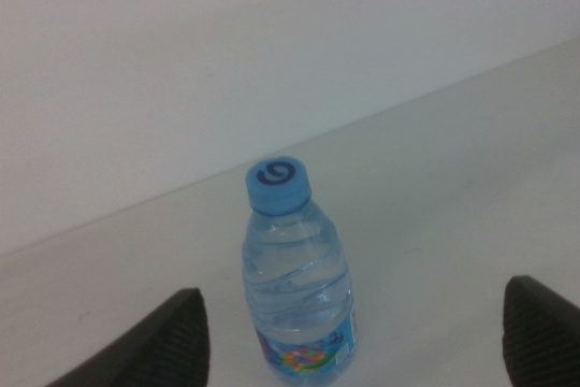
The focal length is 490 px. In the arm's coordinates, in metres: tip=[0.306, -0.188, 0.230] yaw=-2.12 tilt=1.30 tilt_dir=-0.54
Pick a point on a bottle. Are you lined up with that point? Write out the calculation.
Bottle: at (298, 281)
Where the gripper would land, going straight down: below the image
Error right in the image ~ -0.032 m
Error up in the image ~ 0.105 m
Image right, in the arm's axes = (cos(yaw), sin(yaw)) = (cos(-2.12), sin(-2.12)) = (-0.522, -0.853)
Image up, in the arm's axes = (-sin(yaw), cos(yaw)) = (0.853, -0.522)
Move = error right * image right + error up * image up = -0.032 * (-0.522, -0.853) + 0.105 * (0.853, -0.522) = (0.106, -0.028) m
Target = tip + move = (0.306, -0.188) + (0.106, -0.028) = (0.412, -0.216) m
Distance to move = sqrt(0.106**2 + (-0.028)**2) = 0.110 m
Lined up (within 0.02 m)? 0.110 >= 0.02, so no
